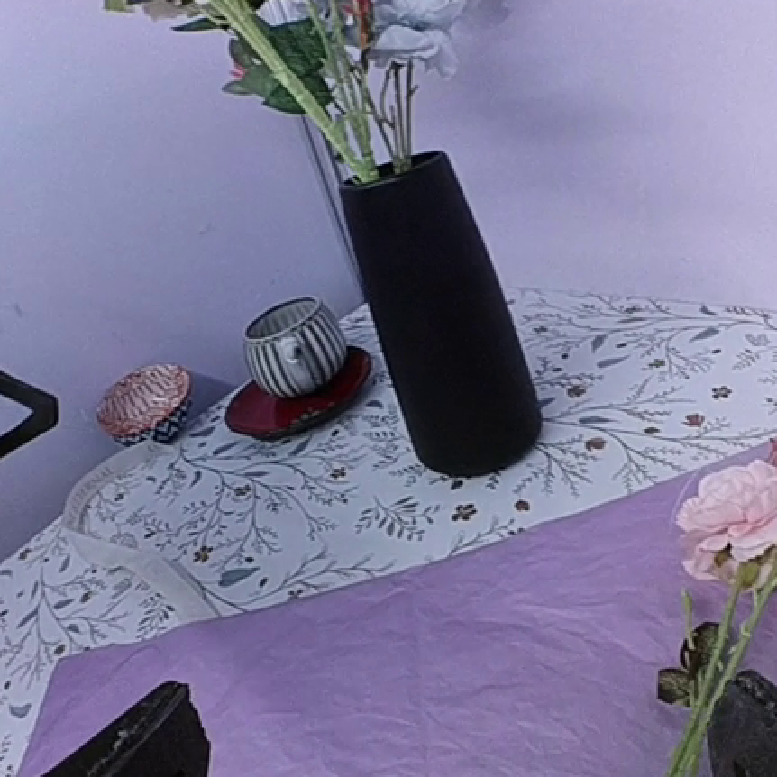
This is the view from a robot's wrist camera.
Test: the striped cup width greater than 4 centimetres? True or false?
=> True.
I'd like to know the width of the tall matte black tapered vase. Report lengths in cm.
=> ~8.4 centimetres.
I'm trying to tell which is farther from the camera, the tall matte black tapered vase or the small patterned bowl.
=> The small patterned bowl.
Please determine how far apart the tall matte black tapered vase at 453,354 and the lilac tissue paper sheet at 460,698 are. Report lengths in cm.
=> ~20.4 centimetres.
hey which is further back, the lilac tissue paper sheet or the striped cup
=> The striped cup.
